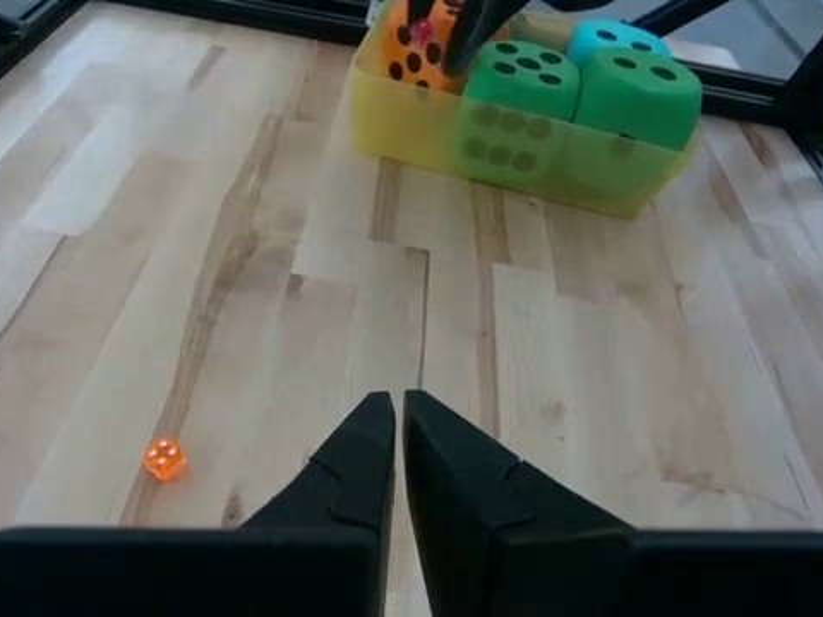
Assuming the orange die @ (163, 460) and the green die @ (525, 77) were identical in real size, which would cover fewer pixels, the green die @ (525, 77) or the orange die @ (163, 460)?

The green die

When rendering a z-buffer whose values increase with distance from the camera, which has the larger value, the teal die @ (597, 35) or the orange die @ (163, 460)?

The teal die

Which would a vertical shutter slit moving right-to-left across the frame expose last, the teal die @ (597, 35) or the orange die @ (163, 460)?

The orange die

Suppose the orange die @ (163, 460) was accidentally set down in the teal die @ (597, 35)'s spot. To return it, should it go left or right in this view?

Left

